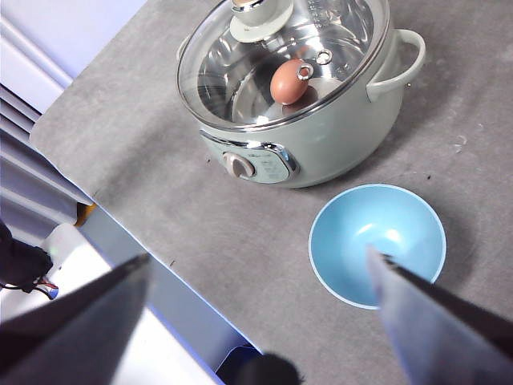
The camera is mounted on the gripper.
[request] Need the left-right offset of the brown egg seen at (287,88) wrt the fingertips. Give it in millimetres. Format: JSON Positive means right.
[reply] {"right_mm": 30}
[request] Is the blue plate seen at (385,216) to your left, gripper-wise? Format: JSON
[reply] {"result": false}
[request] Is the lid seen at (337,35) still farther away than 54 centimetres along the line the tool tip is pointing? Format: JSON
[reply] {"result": false}
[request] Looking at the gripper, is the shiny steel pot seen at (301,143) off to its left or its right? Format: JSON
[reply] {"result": "right"}
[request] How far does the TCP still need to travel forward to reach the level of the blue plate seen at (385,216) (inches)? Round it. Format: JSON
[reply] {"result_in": 9}
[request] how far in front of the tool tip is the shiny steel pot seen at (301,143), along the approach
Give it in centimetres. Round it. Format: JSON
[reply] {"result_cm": 23}
